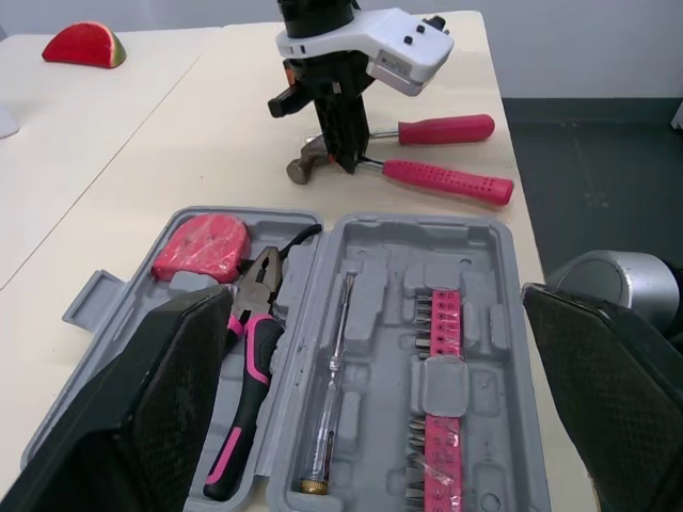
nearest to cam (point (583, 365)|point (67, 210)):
point (583, 365)
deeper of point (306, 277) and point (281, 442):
point (306, 277)
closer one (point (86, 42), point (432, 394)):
point (432, 394)
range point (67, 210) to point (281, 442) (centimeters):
31
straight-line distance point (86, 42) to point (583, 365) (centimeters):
75
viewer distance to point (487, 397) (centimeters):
22
